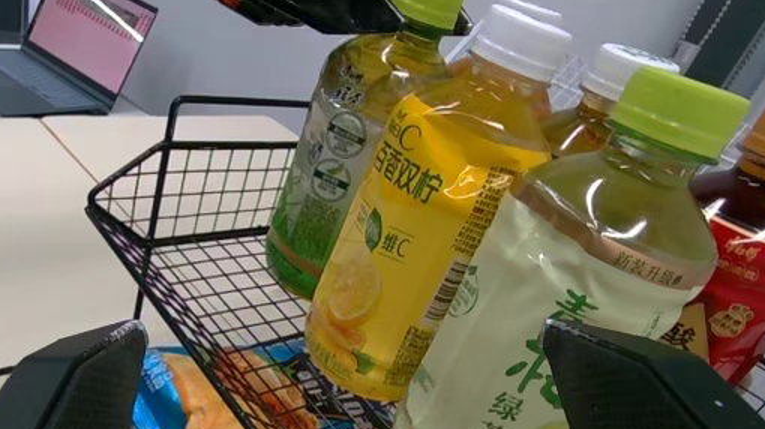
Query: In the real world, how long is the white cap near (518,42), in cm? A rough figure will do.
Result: 3
